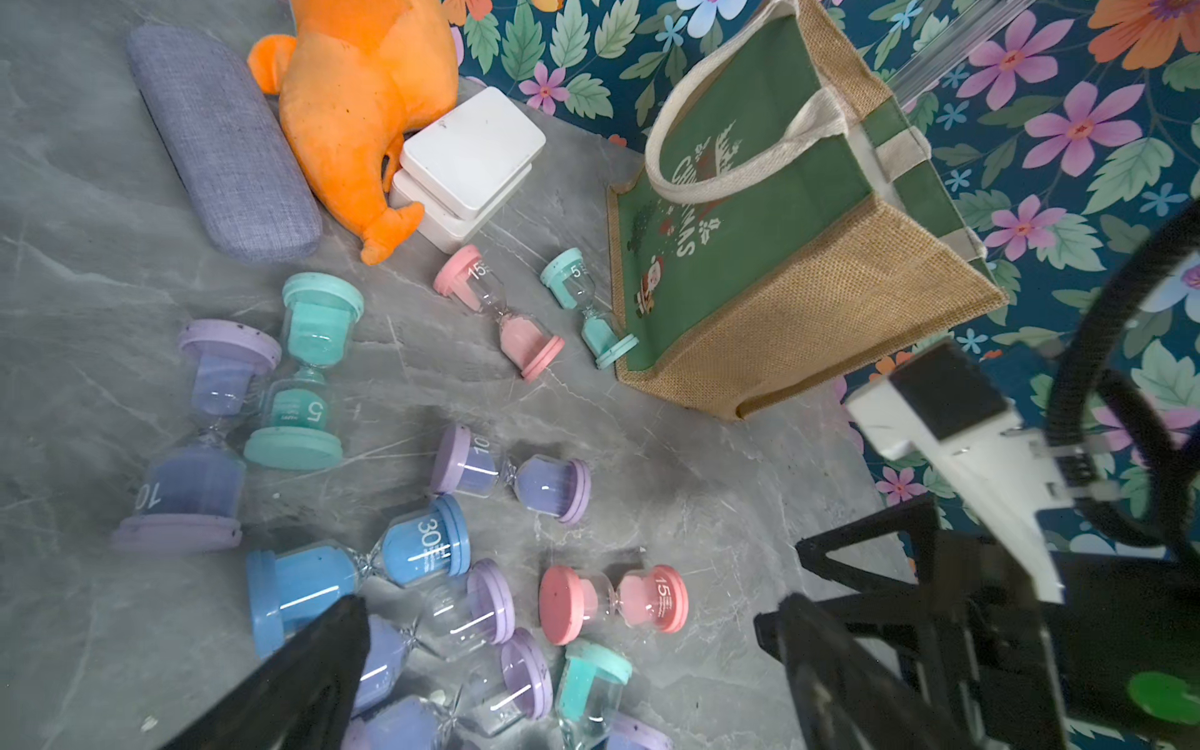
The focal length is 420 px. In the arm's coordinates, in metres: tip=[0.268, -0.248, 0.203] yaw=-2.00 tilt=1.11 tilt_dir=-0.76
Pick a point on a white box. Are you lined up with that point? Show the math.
White box: pixel (469, 154)
Spot straight below the gripper: (404, 634)
Error right in the image ≈ -0.023 m, after correcting for the viewing angle (in raw pixels, the point is right of the landing spot)
Error up in the image ≈ 0.306 m
Image right, in the arm's axes = (cos(yaw), sin(yaw)) = (cos(-2.00), sin(-2.00)) = (-0.416, -0.909)
Image up, in the arm's axes = (-sin(yaw), cos(yaw)) = (0.909, -0.416)
Move = error right × image right + error up × image up = -0.023 × (-0.416, -0.909) + 0.306 × (0.909, -0.416) = (0.288, -0.106) m
Goal = tip + move = (0.268, -0.248) + (0.288, -0.106) = (0.556, -0.354) m
Length of the move = √(0.288² + (-0.106)²) = 0.307 m
Lined up (within 0.02 m)? 0.307 ≥ 0.02, so no
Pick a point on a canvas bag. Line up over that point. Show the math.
Canvas bag: pixel (797, 254)
Spot straight below the gripper: (404, 634)
Error right in the image ≈ 0.168 m
Error up in the image ≈ 0.199 m
Image right, in the arm's axes = (cos(yaw), sin(yaw)) = (cos(-2.00), sin(-2.00)) = (-0.416, -0.909)
Image up, in the arm's axes = (-sin(yaw), cos(yaw)) = (0.909, -0.416)
Move = error right × image right + error up × image up = 0.168 × (-0.416, -0.909) + 0.199 × (0.909, -0.416) = (0.111, -0.235) m
Goal = tip + move = (0.268, -0.248) + (0.111, -0.235) = (0.379, -0.483) m
Length of the move = √(0.111² + (-0.235)²) = 0.260 m
Lined up before moving (within 0.02 m)? 0.260 ≥ 0.02, so no
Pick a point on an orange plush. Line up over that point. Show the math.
Orange plush: pixel (364, 71)
Spot straight below the gripper: (404, 634)
Error right in the image ≈ -0.103 m
Error up in the image ≈ 0.309 m
Image right, in the arm's axes = (cos(yaw), sin(yaw)) = (cos(-2.00), sin(-2.00)) = (-0.416, -0.909)
Image up, in the arm's axes = (-sin(yaw), cos(yaw)) = (0.909, -0.416)
Move = error right × image right + error up × image up = -0.103 × (-0.416, -0.909) + 0.309 × (0.909, -0.416) = (0.324, -0.035) m
Goal = tip + move = (0.268, -0.248) + (0.324, -0.035) = (0.592, -0.283) m
Length of the move = √(0.324² + (-0.035)²) = 0.326 m
Lined up before moving (within 0.02 m)? 0.326 ≥ 0.02, so no
